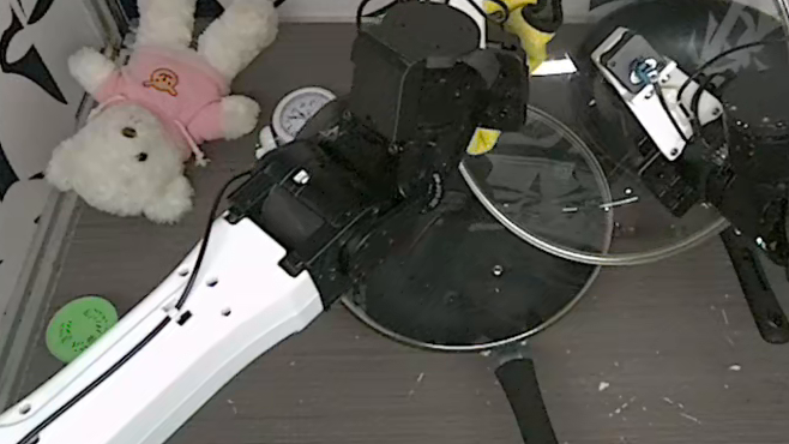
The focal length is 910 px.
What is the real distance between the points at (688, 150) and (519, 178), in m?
0.583
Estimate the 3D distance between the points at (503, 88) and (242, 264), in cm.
22.3
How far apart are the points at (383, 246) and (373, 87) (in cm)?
9.1
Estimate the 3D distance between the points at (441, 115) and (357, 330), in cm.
41.8
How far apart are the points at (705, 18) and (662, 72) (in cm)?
37.5
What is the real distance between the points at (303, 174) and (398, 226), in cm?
6.0
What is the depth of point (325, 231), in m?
0.482
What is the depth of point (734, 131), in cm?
53.1
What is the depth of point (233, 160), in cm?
106.4
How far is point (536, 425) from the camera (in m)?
0.793
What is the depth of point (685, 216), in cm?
66.4
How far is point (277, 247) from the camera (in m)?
0.476
